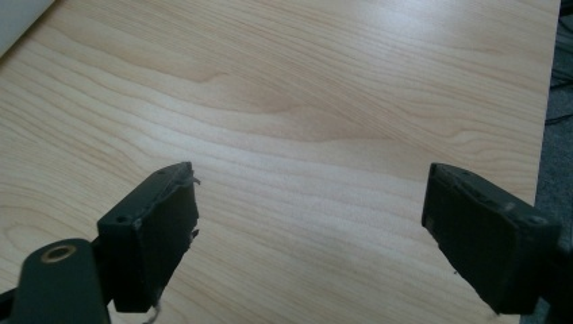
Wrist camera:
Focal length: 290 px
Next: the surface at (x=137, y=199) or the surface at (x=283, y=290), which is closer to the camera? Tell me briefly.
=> The surface at (x=137, y=199) is nearer.
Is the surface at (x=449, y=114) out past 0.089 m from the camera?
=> yes
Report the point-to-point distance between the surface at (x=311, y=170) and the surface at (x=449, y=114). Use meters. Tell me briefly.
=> Roughly 0.096 m in a straight line.
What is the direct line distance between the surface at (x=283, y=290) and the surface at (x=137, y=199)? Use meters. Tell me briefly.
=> Just about 0.096 m.
